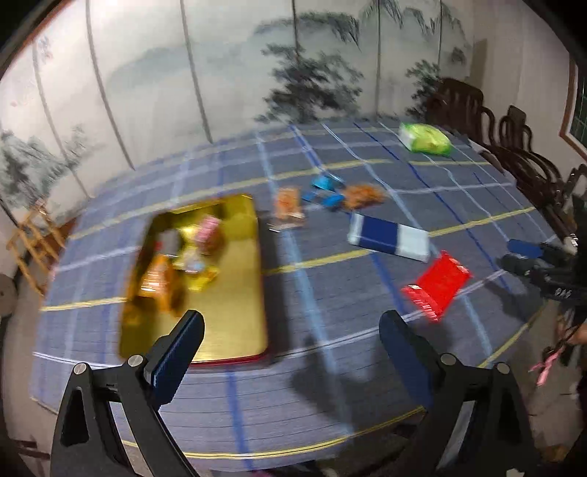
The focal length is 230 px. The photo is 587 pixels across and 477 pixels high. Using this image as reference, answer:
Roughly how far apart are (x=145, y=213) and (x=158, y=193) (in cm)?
6.7

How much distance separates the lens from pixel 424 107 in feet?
3.693

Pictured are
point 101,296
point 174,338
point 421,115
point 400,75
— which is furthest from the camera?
point 421,115

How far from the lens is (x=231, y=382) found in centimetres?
20.4

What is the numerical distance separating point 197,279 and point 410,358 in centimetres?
27.0

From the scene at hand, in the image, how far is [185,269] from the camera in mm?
273

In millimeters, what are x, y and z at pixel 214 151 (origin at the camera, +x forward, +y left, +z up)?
(553, 212, 269)

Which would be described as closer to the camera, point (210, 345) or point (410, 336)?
point (410, 336)

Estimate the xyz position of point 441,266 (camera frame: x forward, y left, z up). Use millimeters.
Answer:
(261, -206, -23)

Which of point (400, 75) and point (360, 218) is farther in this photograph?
point (400, 75)

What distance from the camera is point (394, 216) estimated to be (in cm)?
34.4

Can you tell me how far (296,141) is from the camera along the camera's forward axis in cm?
54.7

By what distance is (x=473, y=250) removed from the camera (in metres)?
0.286

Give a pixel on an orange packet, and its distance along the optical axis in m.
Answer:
[158,279], 0.249 m

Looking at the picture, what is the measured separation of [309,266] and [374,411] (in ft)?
0.634

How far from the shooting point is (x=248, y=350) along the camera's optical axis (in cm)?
22.8

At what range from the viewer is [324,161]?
46.2cm

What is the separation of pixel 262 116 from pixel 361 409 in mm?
1199
